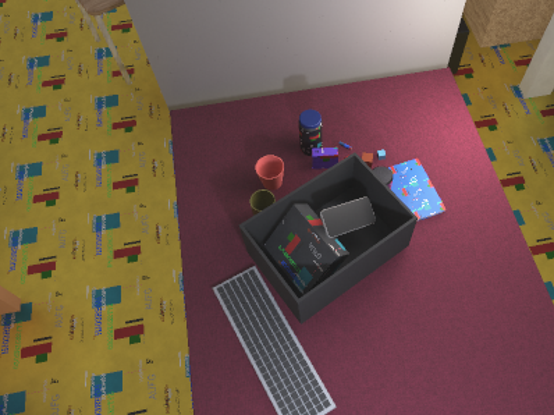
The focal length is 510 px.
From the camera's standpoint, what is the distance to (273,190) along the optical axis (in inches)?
61.39

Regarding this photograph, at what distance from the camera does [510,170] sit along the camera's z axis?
7.501ft

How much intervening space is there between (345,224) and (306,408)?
1.531 ft

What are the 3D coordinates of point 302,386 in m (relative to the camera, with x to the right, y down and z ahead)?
(0.066, 0.443, 1.255)

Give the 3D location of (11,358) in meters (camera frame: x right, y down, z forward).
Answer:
(-1.005, 0.579, 2.065)

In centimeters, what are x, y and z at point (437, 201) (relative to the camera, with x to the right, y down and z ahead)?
(48.1, -1.9, 147.8)

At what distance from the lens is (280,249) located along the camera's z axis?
1383 mm

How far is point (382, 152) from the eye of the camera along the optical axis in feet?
5.147

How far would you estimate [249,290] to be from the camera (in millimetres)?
1393

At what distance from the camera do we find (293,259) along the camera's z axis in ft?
4.449

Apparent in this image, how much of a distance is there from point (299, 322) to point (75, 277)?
4.068 feet

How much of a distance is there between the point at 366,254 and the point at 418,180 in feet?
1.304

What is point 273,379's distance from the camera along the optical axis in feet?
4.160

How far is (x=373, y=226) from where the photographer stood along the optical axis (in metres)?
1.467

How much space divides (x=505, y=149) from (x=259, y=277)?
1.552m

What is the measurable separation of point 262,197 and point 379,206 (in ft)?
1.101

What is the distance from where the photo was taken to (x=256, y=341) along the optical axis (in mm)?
1318
